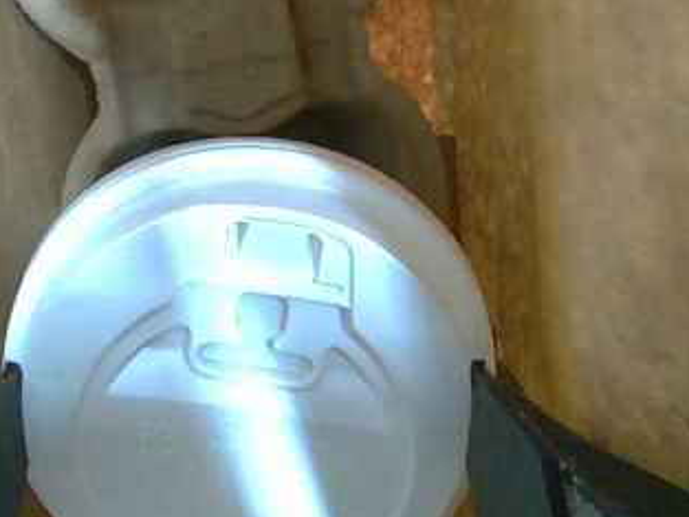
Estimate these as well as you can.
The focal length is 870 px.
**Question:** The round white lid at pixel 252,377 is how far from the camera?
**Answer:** 14.3 cm.

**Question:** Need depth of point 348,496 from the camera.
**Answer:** Point 348,496 sits about 14.7 cm away.

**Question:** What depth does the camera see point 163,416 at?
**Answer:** Maybe 14.3 cm.

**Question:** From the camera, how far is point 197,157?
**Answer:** Its depth is about 13.9 cm.

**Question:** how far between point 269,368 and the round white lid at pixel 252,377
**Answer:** ~0.3 cm

